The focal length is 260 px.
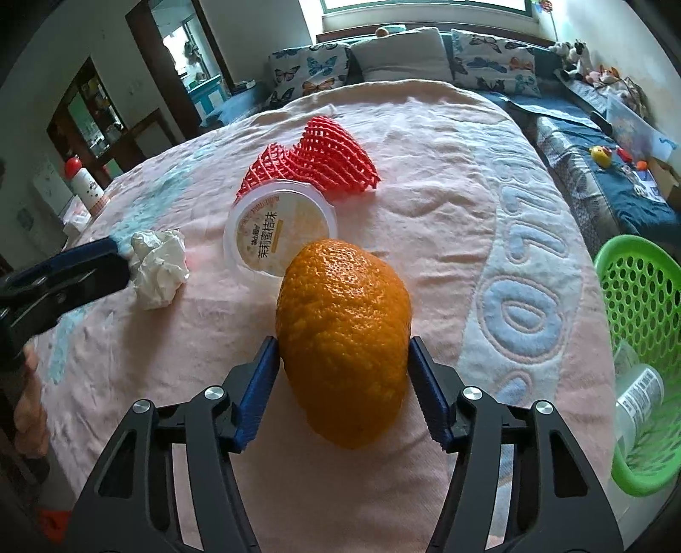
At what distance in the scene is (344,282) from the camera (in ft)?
0.344

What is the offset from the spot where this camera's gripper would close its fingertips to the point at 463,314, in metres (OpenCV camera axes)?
(0.066, -0.015, 0.004)

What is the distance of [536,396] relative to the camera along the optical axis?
3.79 inches

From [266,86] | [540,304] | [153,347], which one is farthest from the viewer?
[266,86]

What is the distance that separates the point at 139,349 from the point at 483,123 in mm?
444

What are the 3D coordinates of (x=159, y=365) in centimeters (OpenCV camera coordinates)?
(-14.0, 7.0, 15.5)

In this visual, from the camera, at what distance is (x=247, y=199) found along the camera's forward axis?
130 millimetres

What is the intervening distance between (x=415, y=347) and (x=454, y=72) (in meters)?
1.853

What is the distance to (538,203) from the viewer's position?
0.167 metres

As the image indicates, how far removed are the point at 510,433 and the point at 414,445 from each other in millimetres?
56

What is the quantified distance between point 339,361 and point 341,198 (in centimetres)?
15.3

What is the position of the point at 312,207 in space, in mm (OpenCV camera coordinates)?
(-18, -39, 148)

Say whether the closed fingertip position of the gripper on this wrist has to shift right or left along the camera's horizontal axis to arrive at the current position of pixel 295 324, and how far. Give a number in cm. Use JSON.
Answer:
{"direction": "left", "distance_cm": 1.9}

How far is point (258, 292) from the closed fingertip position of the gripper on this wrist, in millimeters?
78

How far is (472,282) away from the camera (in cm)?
14.3

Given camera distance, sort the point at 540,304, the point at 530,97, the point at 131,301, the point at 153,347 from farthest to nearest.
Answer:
the point at 530,97
the point at 131,301
the point at 153,347
the point at 540,304

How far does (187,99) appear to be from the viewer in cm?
195.6

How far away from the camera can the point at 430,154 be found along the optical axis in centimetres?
22.6

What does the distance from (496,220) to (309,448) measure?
7.46 inches

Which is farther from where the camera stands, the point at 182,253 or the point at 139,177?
the point at 139,177

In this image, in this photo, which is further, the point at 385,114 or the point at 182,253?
the point at 385,114

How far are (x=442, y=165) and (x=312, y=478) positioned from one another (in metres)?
0.252

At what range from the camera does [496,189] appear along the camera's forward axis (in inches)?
7.24

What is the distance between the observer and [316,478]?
9.9 centimetres

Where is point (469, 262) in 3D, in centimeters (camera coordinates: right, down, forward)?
(8.0, -0.8, 15.1)

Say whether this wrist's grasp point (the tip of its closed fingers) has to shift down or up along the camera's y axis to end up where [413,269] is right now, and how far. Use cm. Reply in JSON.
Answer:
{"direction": "up", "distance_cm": 4.0}

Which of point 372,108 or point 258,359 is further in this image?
point 372,108
